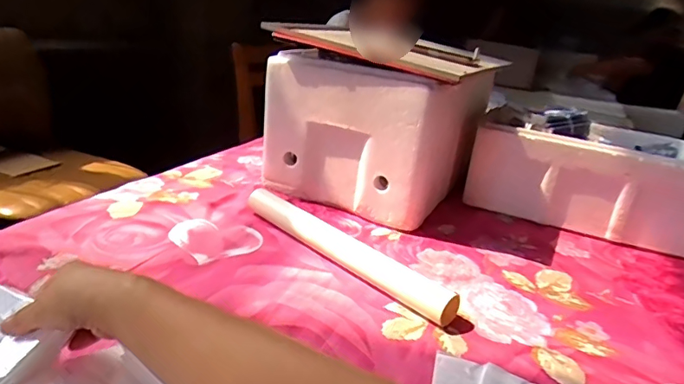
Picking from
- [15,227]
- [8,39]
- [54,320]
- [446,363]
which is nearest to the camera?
[54,320]

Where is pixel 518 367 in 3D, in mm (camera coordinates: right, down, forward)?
(179, 178, 512)

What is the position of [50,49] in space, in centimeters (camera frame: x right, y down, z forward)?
(-103.3, -50.5, 178.8)

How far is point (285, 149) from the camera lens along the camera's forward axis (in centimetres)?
82.3

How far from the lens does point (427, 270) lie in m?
0.679

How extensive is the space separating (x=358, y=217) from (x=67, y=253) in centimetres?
40.2

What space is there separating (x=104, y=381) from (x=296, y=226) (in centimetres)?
33.3

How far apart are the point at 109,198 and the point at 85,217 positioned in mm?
72

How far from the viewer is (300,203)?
0.815m

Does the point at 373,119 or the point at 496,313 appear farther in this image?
the point at 373,119

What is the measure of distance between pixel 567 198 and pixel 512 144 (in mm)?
127

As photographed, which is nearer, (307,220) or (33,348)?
(33,348)

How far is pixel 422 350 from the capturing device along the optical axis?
515 mm

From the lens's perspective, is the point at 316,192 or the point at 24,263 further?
the point at 316,192

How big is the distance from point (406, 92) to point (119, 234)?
42.8 centimetres

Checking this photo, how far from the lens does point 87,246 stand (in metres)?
0.619

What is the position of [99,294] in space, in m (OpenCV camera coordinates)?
(-0.166, 0.070, 0.345)

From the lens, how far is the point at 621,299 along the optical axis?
663mm

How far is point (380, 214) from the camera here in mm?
776

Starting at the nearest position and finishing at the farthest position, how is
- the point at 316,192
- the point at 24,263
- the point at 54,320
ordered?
1. the point at 54,320
2. the point at 24,263
3. the point at 316,192

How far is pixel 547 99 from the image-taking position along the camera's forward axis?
255.7 centimetres

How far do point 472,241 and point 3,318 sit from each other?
1.928 ft

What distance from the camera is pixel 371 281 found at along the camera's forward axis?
61.1 centimetres
